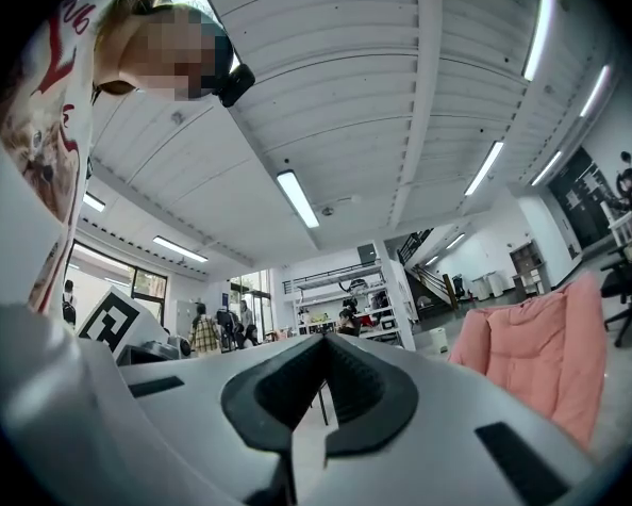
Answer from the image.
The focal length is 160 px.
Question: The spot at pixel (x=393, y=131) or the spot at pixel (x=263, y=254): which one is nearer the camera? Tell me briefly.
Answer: Going with the spot at pixel (x=393, y=131).

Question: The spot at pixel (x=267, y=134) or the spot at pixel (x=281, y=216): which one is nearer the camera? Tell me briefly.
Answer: Going with the spot at pixel (x=267, y=134).

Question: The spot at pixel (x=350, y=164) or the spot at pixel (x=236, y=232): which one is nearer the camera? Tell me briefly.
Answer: Going with the spot at pixel (x=350, y=164).

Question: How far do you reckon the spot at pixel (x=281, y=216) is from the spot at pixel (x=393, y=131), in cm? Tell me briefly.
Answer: approx 217 cm

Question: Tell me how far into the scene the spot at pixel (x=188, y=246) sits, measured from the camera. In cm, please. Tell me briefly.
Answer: The depth is 300 cm.

